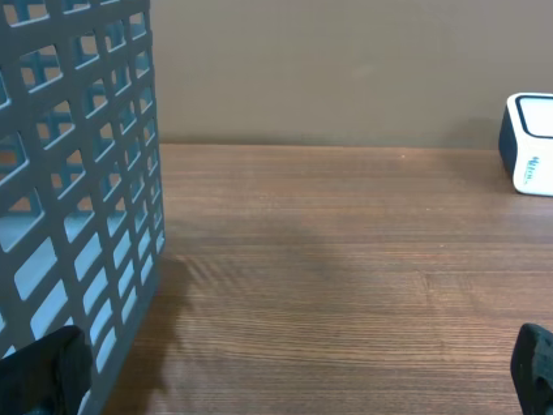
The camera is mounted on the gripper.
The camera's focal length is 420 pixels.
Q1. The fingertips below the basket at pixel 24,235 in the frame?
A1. Yes.

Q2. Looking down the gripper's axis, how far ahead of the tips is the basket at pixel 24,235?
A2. 62 millimeters.

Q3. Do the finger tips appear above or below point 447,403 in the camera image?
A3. Above.

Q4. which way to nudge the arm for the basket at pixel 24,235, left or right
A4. Left.

